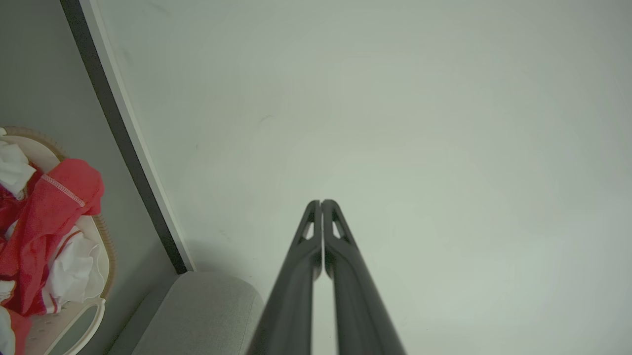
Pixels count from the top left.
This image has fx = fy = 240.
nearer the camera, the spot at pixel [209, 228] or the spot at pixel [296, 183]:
the spot at pixel [296, 183]
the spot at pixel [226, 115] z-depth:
0.535 m
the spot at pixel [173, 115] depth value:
0.539 m
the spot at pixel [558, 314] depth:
0.870 m
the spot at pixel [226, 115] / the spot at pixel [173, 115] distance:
0.124 m
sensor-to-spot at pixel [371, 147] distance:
0.568 m
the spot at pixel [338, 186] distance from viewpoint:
0.628 m
